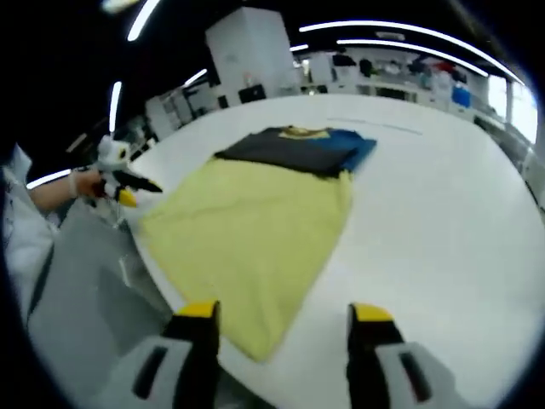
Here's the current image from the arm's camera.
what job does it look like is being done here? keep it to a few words folding clothes or cloth
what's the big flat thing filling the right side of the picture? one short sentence it's a white table top.
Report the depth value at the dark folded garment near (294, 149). 327 mm.
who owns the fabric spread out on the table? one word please unknown
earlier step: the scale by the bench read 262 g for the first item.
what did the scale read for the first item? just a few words 262 g
